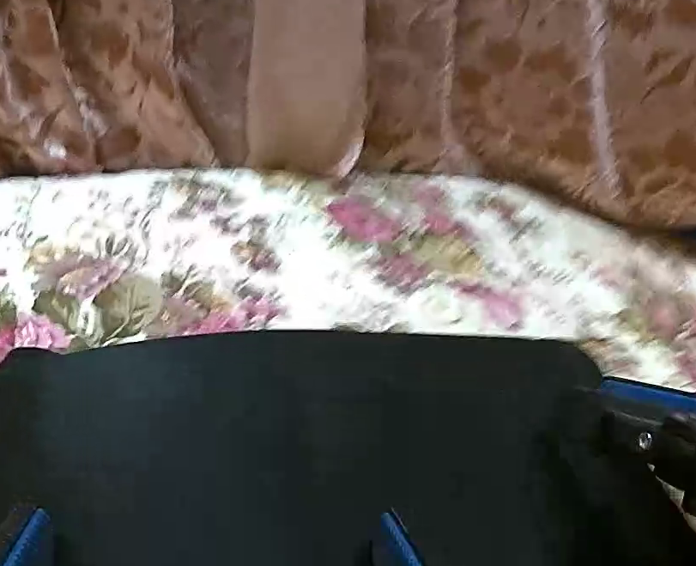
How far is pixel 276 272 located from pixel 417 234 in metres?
0.163

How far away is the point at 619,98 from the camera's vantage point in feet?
1.895

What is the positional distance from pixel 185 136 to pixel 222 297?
8.45 inches

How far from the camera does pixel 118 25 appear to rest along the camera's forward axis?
0.379 m

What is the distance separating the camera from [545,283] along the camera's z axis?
1.645 ft

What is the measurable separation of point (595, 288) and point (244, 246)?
1.221 ft

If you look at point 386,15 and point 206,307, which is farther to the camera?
point 386,15

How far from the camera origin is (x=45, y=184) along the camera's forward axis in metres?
0.411

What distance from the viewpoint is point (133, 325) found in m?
0.293

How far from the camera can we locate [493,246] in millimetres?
526

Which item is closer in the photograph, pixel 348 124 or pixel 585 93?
pixel 348 124

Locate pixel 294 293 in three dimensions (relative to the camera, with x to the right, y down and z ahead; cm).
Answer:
(-3.7, 0.7, 36.7)

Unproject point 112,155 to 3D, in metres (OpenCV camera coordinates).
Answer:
(-0.226, -0.135, 0.480)

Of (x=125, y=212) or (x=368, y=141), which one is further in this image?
(x=368, y=141)

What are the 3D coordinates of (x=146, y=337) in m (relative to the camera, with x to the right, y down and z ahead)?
(-0.116, 0.030, 0.288)

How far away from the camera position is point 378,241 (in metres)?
0.456

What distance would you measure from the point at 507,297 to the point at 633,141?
34.6 cm

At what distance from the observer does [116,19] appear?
37.4 centimetres

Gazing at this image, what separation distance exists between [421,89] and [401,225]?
7.01 inches

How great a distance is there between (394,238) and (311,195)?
86 mm

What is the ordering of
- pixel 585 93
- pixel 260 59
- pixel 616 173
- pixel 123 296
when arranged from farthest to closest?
pixel 616 173 → pixel 585 93 → pixel 260 59 → pixel 123 296

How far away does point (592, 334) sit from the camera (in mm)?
457

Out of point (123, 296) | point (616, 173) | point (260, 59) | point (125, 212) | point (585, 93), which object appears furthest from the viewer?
point (616, 173)
